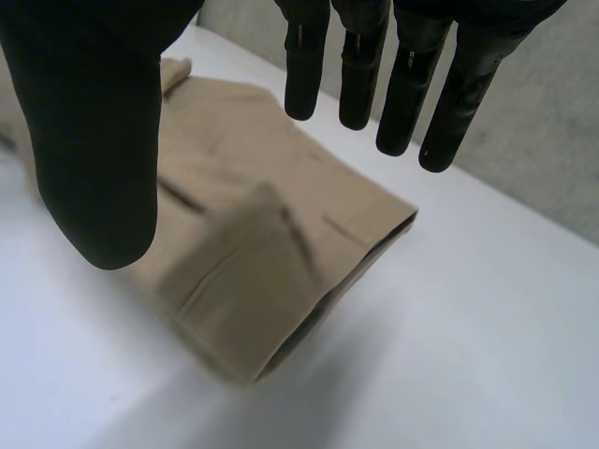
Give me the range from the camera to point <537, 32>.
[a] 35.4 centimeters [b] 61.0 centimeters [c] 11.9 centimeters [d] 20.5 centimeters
b

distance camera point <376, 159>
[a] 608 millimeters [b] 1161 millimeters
a

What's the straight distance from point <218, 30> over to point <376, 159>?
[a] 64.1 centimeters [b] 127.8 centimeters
a

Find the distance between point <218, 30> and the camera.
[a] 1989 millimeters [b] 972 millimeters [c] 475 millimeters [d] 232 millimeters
b

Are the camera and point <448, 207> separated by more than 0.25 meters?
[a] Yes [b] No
a

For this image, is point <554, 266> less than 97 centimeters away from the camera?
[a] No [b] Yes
b

